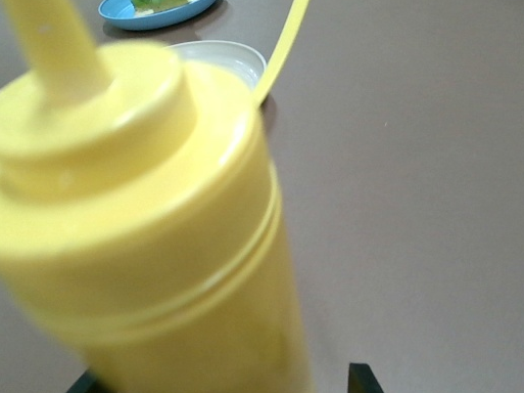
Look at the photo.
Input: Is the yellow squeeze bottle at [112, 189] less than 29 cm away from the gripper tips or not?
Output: yes
